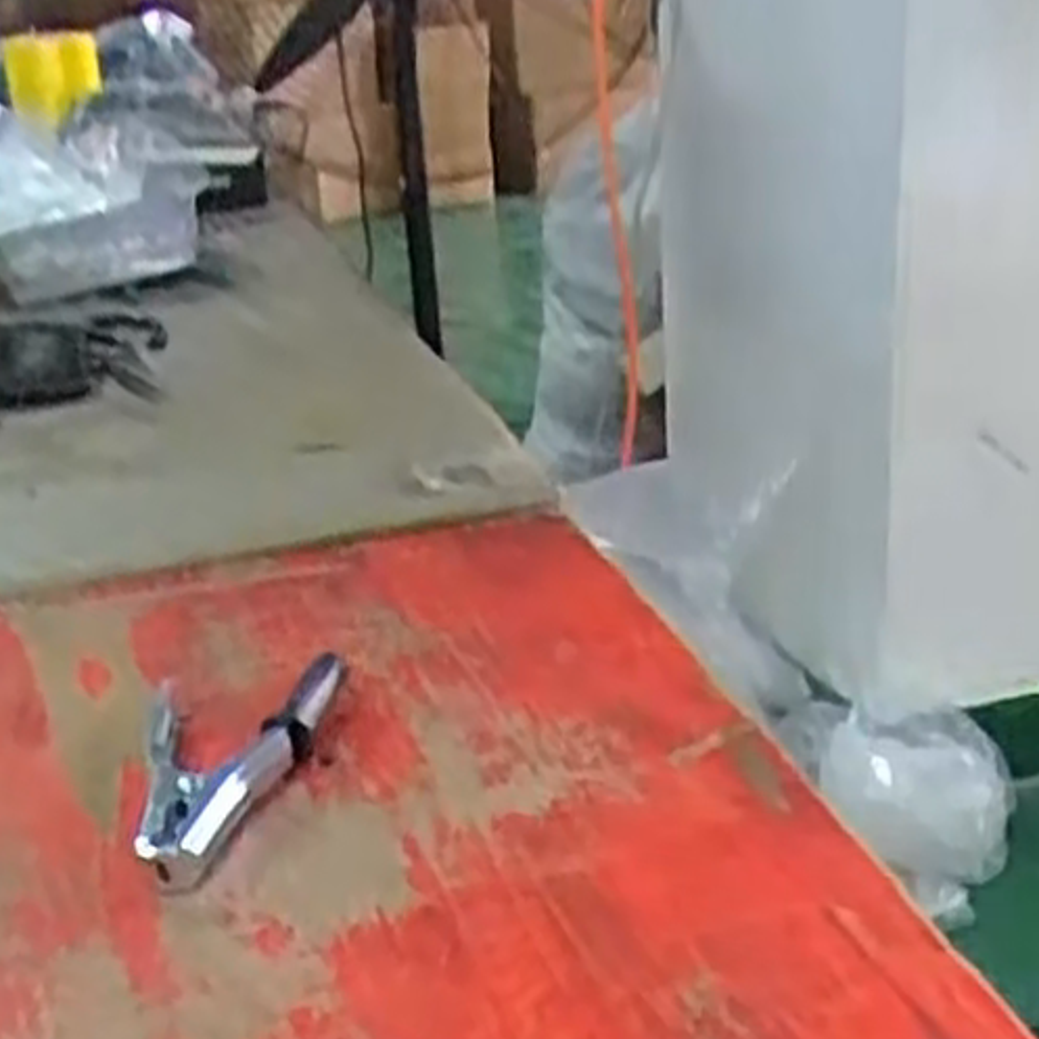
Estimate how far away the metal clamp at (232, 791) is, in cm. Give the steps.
Edge pixels: (343, 657), (156, 876)
Real size ≈ 11.7 cm
Size in the image = √((343 − 156)² + (876 − 657)²) = 288 px
Focal length ≈ 1540 px
Distance = focal length × real size / size in the image = 1540 × 11.7 / 288 = 62.6 cm
